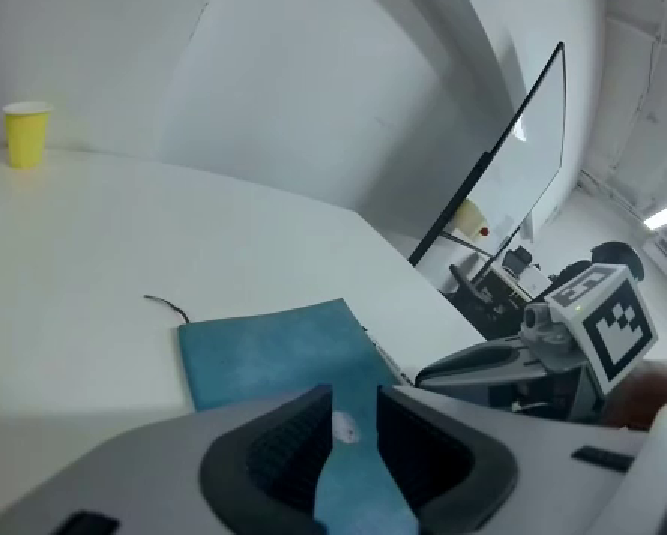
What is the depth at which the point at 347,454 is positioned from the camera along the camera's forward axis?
0.397 ft

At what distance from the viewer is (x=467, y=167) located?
1094 mm

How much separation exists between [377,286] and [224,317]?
0.774 feet

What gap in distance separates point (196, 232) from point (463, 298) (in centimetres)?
100.9

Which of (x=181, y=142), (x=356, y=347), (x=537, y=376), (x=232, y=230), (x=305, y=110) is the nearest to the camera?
(x=537, y=376)

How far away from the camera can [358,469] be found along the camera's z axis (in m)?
0.115

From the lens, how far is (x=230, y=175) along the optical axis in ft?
1.902

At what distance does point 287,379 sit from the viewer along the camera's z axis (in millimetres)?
147

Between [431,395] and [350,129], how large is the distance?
76.3 cm

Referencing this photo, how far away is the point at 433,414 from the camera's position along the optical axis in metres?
0.072

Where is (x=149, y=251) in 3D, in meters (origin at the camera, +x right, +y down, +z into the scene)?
(-0.174, -0.017, 0.185)

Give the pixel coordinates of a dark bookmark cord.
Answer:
(175,307)

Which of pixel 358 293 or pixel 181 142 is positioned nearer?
pixel 358 293

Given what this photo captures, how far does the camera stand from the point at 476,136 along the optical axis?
94.4cm

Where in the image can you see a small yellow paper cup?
(24, 134)

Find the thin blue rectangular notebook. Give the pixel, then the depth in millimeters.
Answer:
(266, 346), 160 millimeters

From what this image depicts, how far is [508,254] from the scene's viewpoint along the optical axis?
2.808m

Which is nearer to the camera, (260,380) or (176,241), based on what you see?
(260,380)

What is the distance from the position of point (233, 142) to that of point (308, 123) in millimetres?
213

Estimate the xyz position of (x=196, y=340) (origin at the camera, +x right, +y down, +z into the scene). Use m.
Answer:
(-0.093, 0.047, 0.137)
